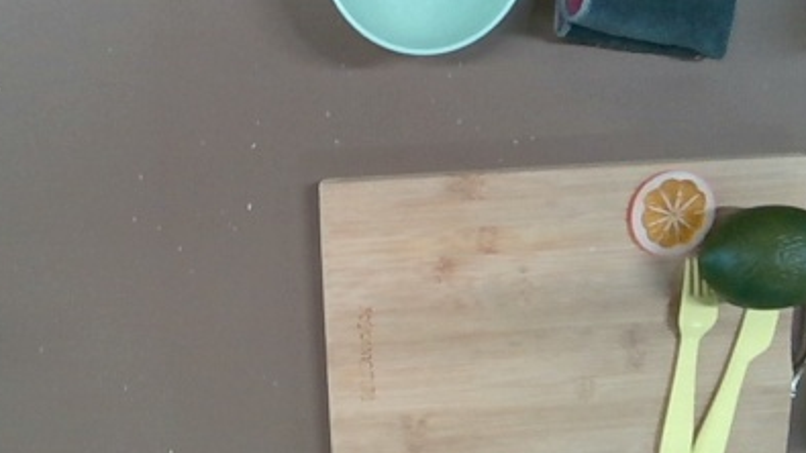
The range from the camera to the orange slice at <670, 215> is 51.9 centimetres.
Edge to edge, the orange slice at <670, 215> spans 5.7 centimetres.
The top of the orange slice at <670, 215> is 1.9 centimetres above the tabletop.
